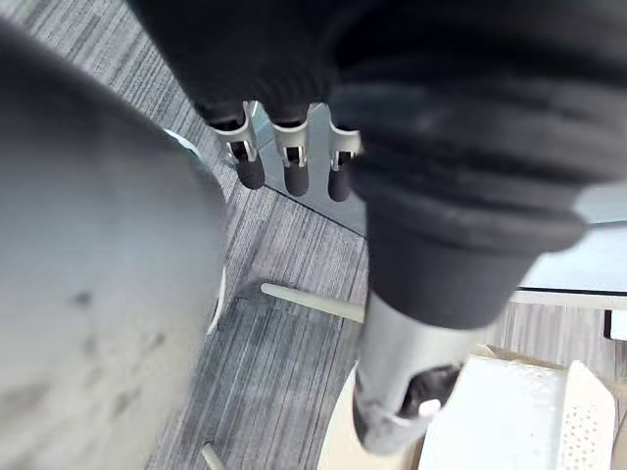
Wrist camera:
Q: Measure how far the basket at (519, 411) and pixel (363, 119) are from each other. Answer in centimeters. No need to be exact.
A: approximately 36 cm
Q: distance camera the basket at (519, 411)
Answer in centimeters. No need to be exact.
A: approximately 30 cm
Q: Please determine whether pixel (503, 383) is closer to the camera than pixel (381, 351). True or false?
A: false
